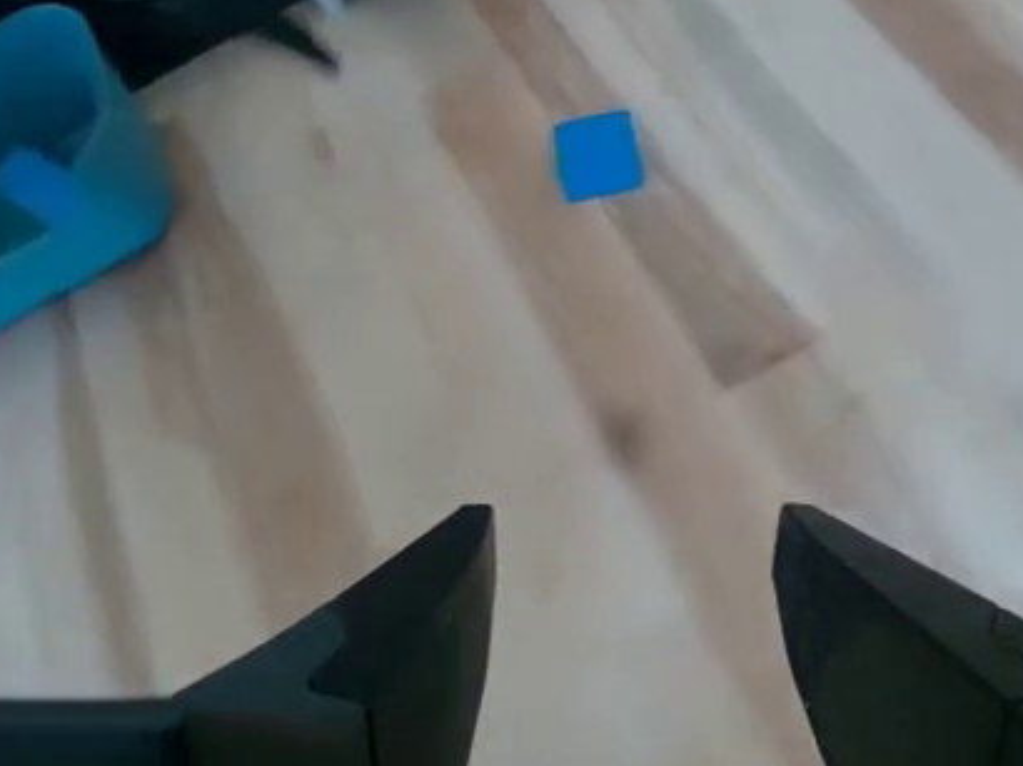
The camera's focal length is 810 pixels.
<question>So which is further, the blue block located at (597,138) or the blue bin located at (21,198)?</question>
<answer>I'd go with the blue bin.</answer>
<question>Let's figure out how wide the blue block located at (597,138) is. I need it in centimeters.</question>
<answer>roughly 3.2 centimeters</answer>
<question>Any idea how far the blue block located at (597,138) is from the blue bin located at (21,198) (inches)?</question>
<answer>Best guess: 10.5 inches.</answer>
